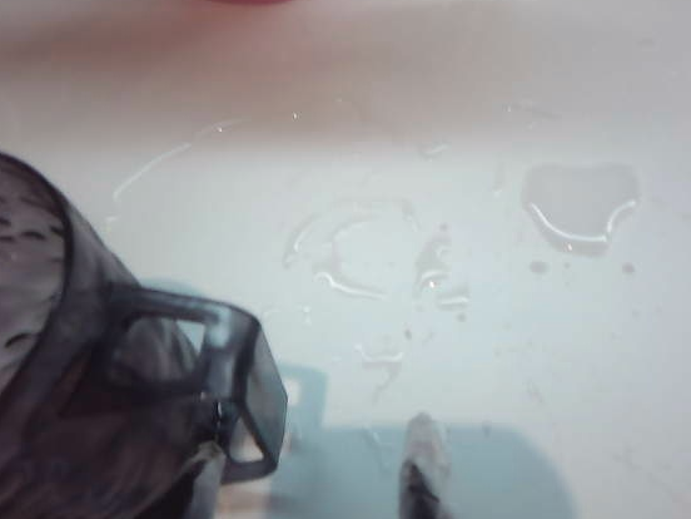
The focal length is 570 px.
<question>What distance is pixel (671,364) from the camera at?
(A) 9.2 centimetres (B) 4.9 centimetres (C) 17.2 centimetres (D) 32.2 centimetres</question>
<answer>(C)</answer>
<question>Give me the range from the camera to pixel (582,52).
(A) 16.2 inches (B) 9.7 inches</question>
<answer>(B)</answer>
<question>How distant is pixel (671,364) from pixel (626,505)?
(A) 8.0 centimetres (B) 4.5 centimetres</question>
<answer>(B)</answer>
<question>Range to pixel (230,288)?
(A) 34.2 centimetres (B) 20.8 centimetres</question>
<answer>(B)</answer>
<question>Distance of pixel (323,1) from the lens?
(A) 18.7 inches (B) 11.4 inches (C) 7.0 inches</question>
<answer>(B)</answer>
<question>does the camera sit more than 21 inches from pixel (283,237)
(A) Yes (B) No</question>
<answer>(B)</answer>
